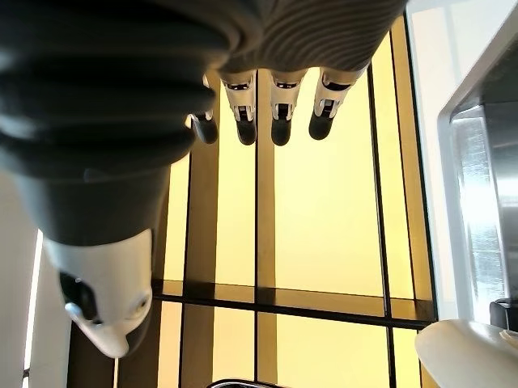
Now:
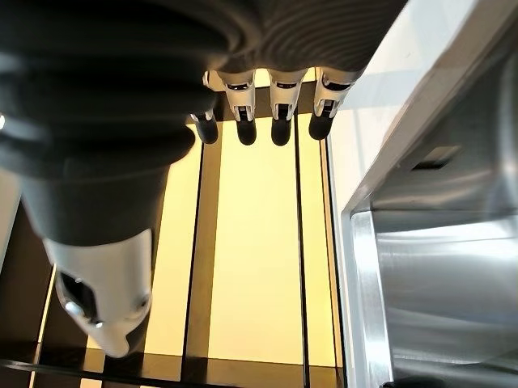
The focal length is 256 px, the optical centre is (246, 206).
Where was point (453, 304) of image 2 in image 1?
out of view
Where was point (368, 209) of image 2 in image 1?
[479, 103]
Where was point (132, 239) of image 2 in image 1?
on the gripper
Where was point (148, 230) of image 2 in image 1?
on the gripper
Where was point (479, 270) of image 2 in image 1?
out of view
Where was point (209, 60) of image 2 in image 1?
on the gripper
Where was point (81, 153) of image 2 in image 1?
on the gripper
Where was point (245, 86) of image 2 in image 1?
on the gripper
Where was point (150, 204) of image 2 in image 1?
on the gripper
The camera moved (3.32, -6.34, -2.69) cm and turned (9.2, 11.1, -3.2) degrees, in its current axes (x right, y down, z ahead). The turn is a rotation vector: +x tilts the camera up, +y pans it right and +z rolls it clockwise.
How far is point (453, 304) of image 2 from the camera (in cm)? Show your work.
Same point in image 1: out of view, so can't triangulate
Estimated depth ≈ 38.2 cm
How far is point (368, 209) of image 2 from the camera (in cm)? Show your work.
Same point in image 1: (479, 103)
Lens distortion: small
With the camera's turn undone = (479, 103) rotated by (-9.2, -11.1, 3.2) degrees = (397, 168)
Parallax in y = 168 − 209 = -41 px
Pixels from centre = 168 − 206 = -38 px
Depth = (focal length × move down − pixels from centre × move ahead) / parallax = (256 × (-6.34) − (-38) × (-2.69)) / (-41) = (-1623.04 − 102.22) / (-41) = -1725.26 / (-41) = 42.1 cm
